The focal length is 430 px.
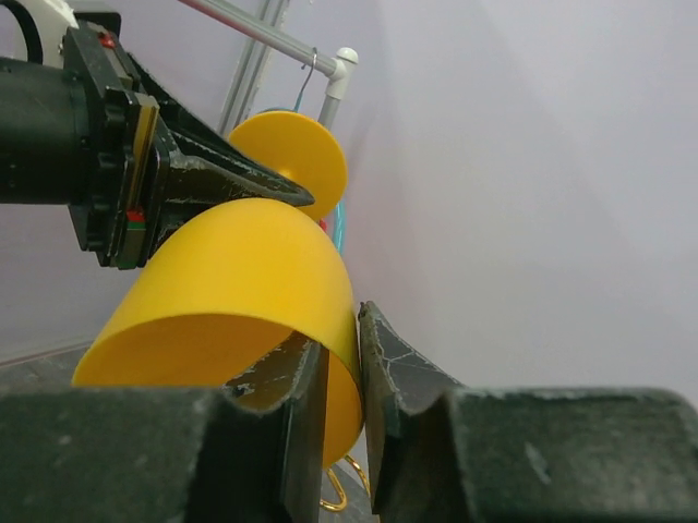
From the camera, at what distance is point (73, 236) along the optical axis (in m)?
0.647

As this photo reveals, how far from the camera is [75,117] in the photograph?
164mm

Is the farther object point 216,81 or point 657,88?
point 216,81

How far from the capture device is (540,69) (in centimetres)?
52.2

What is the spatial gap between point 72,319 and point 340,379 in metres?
0.754

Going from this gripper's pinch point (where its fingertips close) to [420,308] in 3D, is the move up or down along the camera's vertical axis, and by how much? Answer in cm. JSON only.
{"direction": "down", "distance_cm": 5.0}

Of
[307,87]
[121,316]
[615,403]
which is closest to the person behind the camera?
[615,403]

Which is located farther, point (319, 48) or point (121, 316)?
point (319, 48)

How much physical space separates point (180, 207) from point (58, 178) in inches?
1.80

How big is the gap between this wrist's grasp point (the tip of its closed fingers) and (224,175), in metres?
0.078

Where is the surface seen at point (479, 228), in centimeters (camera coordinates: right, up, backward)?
(17.5, 4.7, -57.1)

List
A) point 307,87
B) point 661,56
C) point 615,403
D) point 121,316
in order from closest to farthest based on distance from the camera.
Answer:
point 615,403, point 121,316, point 661,56, point 307,87

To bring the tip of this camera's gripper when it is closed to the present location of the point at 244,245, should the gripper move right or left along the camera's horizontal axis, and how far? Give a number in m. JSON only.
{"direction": "left", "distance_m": 0.029}

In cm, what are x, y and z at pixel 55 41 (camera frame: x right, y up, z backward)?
(-14.2, 10.7, -20.4)

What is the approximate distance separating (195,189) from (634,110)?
1.672 ft

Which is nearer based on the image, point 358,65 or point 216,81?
point 358,65

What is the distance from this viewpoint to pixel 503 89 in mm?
546

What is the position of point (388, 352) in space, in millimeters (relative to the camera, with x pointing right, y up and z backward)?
(9, -20, -95)

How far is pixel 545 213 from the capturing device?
1.733ft

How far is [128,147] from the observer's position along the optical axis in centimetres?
15.6

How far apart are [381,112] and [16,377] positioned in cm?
64.0

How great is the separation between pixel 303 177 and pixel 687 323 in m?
0.475

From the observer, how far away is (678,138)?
1.505ft

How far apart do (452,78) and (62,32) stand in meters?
0.491

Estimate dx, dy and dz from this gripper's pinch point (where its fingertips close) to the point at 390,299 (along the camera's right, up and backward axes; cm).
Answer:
(6.5, -3.8, -49.3)

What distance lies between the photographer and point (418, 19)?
23.69 inches

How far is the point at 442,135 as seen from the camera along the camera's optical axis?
591 mm
